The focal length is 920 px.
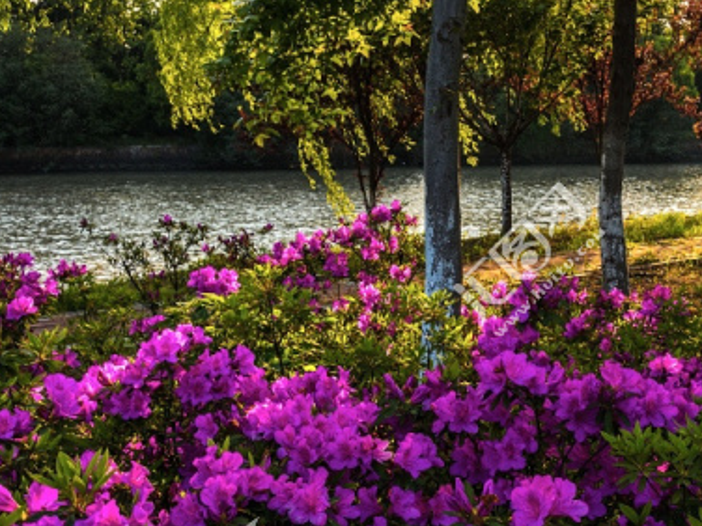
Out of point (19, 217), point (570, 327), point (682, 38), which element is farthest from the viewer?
point (19, 217)

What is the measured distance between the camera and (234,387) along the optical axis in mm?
3332

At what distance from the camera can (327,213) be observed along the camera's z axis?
27.8 meters

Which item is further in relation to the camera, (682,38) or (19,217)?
(19,217)

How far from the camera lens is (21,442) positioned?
3074 millimetres

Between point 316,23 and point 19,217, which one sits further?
point 19,217

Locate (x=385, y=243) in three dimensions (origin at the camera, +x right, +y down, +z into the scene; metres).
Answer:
(0.28, -0.15, 7.05)

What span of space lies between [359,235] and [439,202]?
149 cm

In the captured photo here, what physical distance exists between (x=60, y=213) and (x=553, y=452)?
93.9 ft

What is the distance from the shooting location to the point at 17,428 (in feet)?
9.91

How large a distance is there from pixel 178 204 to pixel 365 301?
90.9ft

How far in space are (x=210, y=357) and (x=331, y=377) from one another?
49cm

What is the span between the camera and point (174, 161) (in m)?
48.2

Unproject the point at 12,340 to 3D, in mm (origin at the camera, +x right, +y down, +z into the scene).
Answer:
(-1861, 438, 5667)

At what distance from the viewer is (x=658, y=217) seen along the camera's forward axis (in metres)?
19.4

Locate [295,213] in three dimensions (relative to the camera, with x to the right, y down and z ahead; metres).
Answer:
(-1.51, -1.47, 28.22)

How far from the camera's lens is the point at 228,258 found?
7.93 meters

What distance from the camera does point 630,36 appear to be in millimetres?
8742

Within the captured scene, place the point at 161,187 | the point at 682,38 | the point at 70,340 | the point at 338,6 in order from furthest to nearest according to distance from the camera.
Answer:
the point at 161,187
the point at 682,38
the point at 338,6
the point at 70,340

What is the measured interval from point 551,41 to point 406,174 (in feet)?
88.2

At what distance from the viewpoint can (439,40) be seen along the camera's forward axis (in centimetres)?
531

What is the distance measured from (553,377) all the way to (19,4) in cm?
1063

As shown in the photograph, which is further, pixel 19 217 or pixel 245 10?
pixel 19 217
